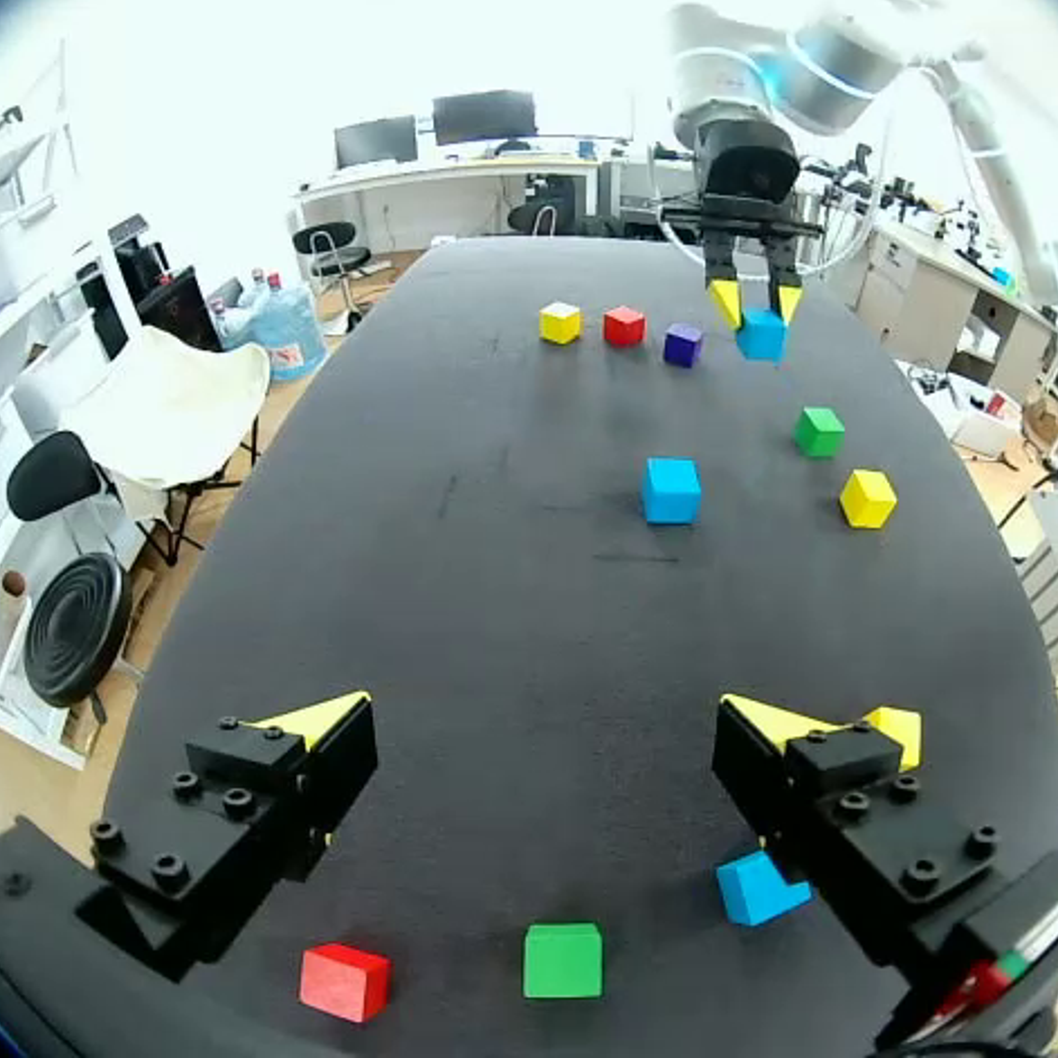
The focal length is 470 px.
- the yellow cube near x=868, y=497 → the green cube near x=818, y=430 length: 7.4 centimetres.
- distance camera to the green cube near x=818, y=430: 32.2 centimetres.
